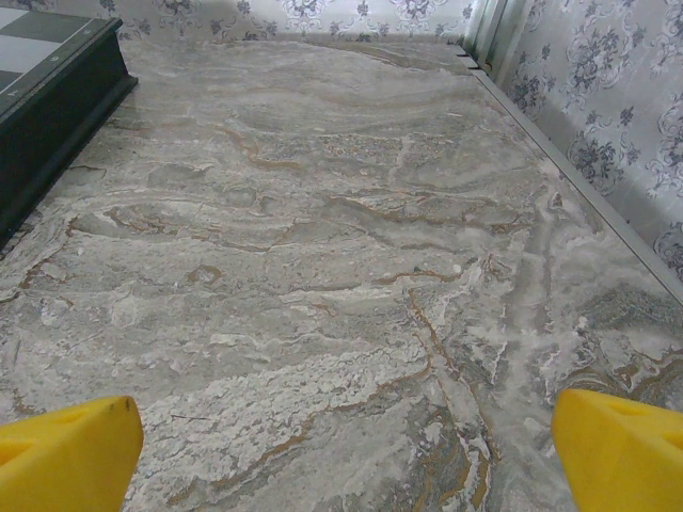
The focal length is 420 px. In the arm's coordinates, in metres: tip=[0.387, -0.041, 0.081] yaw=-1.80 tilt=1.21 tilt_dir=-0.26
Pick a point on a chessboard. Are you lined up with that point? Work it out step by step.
Chessboard: pixel (65, 79)
Going straight down, the gripper lands at: (331, 493)
Error right in the image ~ -0.153 m
Error up in the image ~ 0.191 m
Image right, in the arm's axes = (cos(yaw), sin(yaw)) = (cos(-1.80), sin(-1.80)) = (-0.227, -0.974)
Image up, in the arm's axes = (-sin(yaw), cos(yaw)) = (0.974, -0.227)
Move = error right * image right + error up * image up = -0.153 * (-0.227, -0.974) + 0.191 * (0.974, -0.227) = (0.221, 0.106) m
Goal = tip + move = (0.387, -0.041) + (0.221, 0.106) = (0.608, 0.065) m
Length of the move = sqrt(0.221**2 + 0.106**2) = 0.245 m
Lined up (within 0.02 m)? 0.245 >= 0.02, so no
